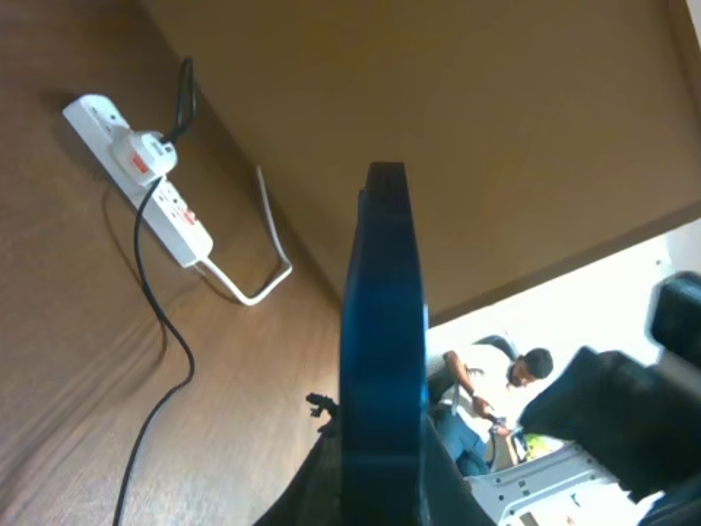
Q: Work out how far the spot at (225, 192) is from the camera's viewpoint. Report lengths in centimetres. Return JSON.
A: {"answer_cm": 76.7}
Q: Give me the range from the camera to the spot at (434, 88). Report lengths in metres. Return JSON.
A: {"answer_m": 0.817}
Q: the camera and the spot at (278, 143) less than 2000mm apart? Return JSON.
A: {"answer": true}
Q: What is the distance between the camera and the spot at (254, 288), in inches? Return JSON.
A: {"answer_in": 27.5}
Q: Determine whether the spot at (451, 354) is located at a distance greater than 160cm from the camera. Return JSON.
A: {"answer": true}
